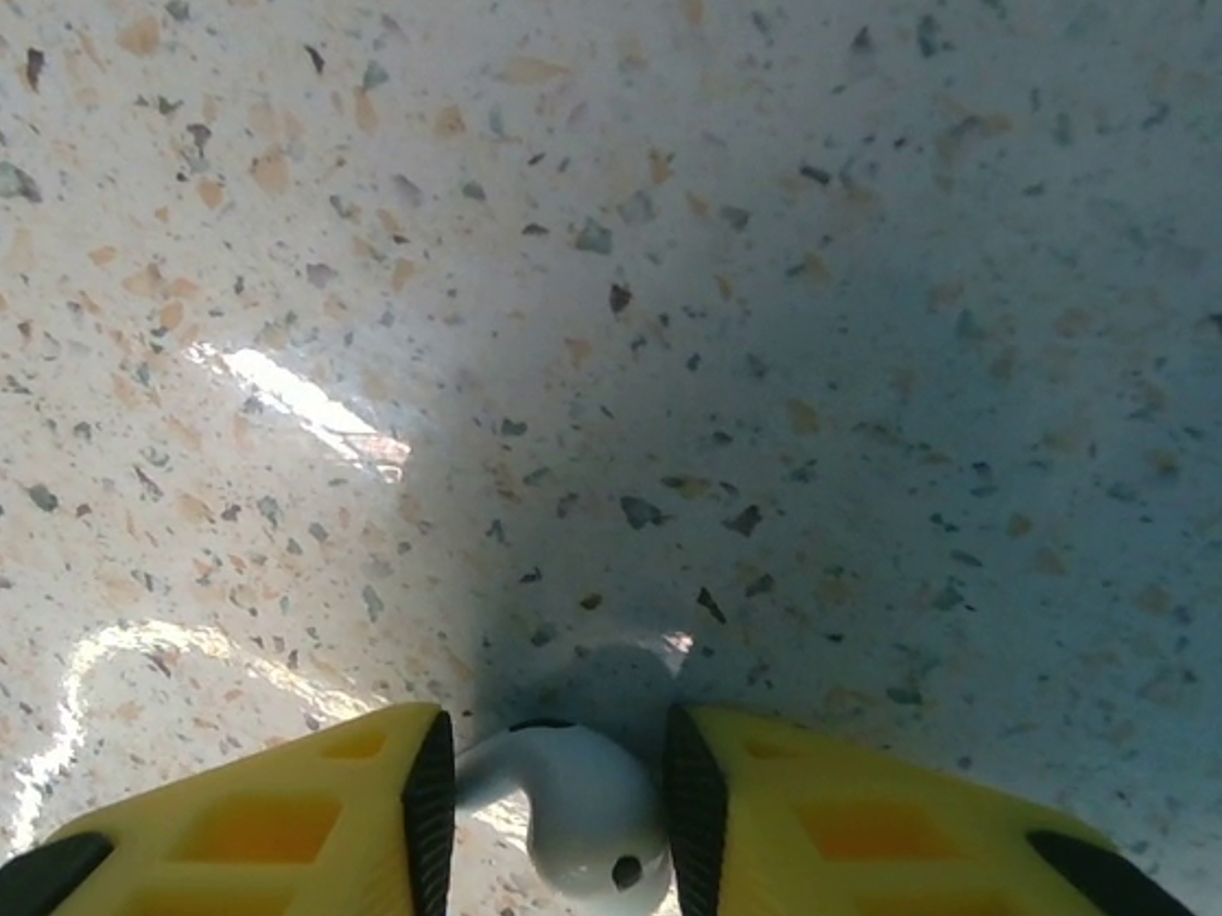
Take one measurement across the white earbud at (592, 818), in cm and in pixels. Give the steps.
Actual size ≈ 2.5 cm
Endpoints: (468, 750), (669, 861)
Size in pixels = sqrt((669 - 468)^2 + (861 - 750)^2) = 230 px
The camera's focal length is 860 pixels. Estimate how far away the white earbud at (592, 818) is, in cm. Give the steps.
Distance = focal length * actual size / size in pixels = 860 * 2.5 / 230 = 9.3 cm
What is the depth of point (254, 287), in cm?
8.3
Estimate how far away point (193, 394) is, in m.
0.090
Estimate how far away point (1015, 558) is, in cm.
7.6
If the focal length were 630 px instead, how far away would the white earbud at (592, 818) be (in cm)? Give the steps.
Distance = focal length * actual size / size in pixels = 630 * 2.5 / 230 = 6.8 cm
